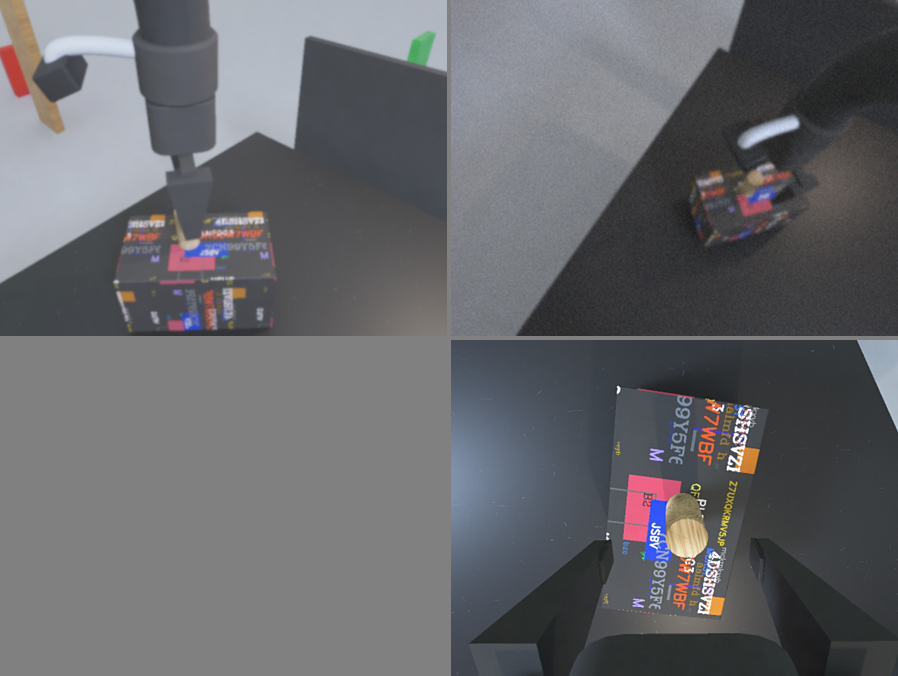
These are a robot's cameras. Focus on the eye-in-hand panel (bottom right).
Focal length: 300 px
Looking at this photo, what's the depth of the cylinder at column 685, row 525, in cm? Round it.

It's 17 cm away.

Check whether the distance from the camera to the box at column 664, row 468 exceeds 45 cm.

nope

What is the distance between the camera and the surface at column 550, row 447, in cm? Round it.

I'd estimate 30 cm.

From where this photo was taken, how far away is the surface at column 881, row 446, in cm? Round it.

Roughly 31 cm.

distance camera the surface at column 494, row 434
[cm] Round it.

30 cm, roughly.

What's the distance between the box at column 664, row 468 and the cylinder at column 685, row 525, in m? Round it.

About 0.06 m, straight-line.

